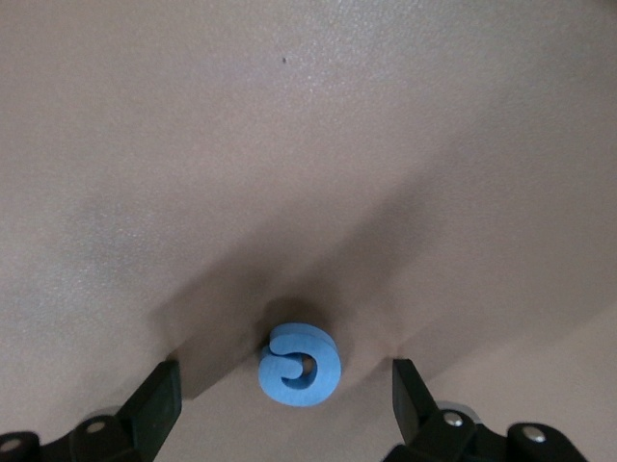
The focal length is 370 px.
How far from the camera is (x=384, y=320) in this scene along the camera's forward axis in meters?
0.146

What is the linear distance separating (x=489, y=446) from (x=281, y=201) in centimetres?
9.6

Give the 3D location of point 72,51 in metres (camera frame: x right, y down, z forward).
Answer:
(-0.077, -0.059, 0.120)

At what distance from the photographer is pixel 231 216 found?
0.439 ft

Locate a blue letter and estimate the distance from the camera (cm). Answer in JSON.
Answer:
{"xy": [299, 363], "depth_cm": 14.0}

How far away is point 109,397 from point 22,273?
0.192ft

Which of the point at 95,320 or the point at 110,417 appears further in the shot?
the point at 95,320

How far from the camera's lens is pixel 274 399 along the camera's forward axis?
153mm

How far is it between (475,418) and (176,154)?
0.160m

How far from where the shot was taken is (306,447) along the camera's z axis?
159mm

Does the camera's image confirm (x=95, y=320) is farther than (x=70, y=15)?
Yes

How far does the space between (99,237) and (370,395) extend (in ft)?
0.401

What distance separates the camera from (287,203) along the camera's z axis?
13.4 cm

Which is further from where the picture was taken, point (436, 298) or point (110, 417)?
point (436, 298)

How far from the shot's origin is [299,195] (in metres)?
0.133

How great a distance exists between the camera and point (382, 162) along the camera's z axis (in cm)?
13.2

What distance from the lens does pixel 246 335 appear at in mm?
145

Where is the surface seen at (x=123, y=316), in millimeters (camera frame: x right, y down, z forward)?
(-71, 32, 141)
